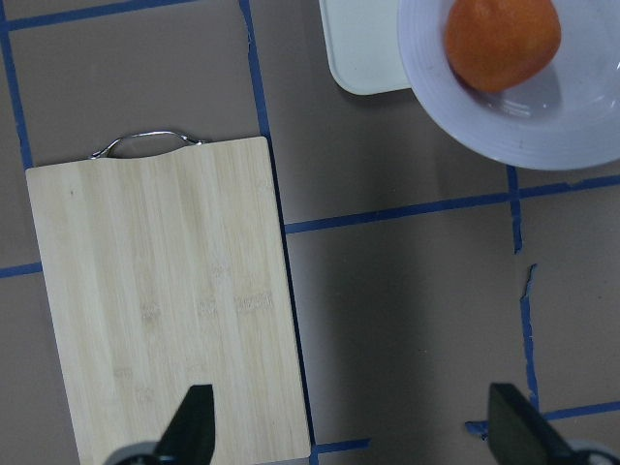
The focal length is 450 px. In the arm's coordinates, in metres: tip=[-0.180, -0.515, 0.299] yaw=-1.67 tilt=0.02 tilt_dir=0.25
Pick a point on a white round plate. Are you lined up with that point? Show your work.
White round plate: pixel (573, 110)
Where the gripper would land: (327, 264)
Offset right in the image ≈ 0.212 m
Offset up in the image ≈ 0.141 m
Image right, in the arm's axes = (cos(yaw), sin(yaw)) = (cos(-1.67), sin(-1.67)) = (-0.099, -0.995)
Image up, in the arm's axes = (-sin(yaw), cos(yaw)) = (0.995, -0.099)
Move = offset right × image right + offset up × image up = 0.212 × (-0.099, -0.995) + 0.141 × (0.995, -0.099) = (0.119, -0.225) m
New position = tip + move = (-0.180, -0.515) + (0.119, -0.225) = (-0.061, -0.740) m
Distance to move = √(0.119² + (-0.225)²) = 0.255 m
Lined up (within 0.02 m)? 0.255 ≥ 0.02, so no
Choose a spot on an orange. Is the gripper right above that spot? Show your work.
Orange: pixel (500, 41)
Where the gripper would land: (327, 264)
Offset right in the image ≈ 0.122 m
Offset up in the image ≈ 0.179 m
Image right, in the arm's axes = (cos(yaw), sin(yaw)) = (cos(-1.67), sin(-1.67)) = (-0.099, -0.995)
Image up, in the arm's axes = (-sin(yaw), cos(yaw)) = (0.995, -0.099)
Move = offset right × image right + offset up × image up = 0.122 × (-0.099, -0.995) + 0.179 × (0.995, -0.099) = (0.166, -0.139) m
New position = tip + move = (-0.180, -0.515) + (0.166, -0.139) = (-0.014, -0.654) m
Distance to move = √(0.166² + (-0.139)²) = 0.217 m
Lined up (within 0.02 m)? 0.217 ≥ 0.02, so no
